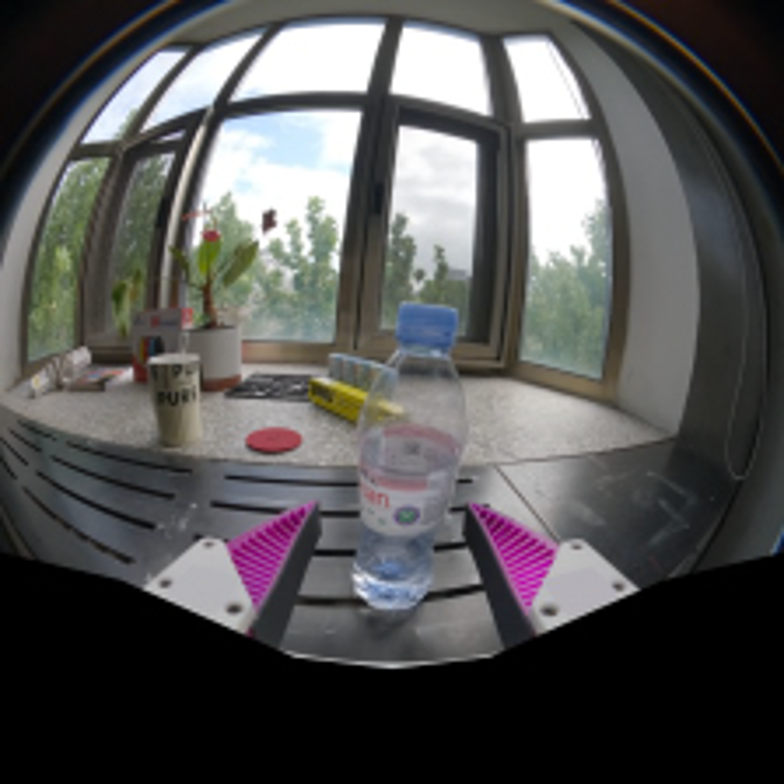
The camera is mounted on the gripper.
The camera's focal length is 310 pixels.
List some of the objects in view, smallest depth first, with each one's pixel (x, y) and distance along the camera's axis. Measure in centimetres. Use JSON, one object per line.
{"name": "clear plastic water bottle", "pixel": [414, 425], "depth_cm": 14.9}
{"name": "white paper cup", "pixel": [176, 400], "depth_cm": 35.9}
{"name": "red round coaster", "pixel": [271, 439], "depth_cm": 44.1}
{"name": "yellow box", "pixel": [344, 400], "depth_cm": 56.5}
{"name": "potted plant", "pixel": [208, 271], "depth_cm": 67.6}
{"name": "black trivet", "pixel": [257, 386], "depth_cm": 71.7}

